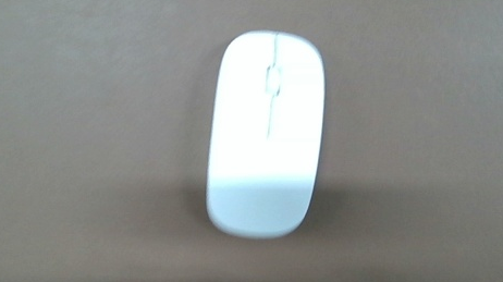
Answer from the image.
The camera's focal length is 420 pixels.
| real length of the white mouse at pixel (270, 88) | 0.113 m. |
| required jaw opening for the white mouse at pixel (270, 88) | 0.058 m. |
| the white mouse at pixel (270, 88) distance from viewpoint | 0.224 m. |
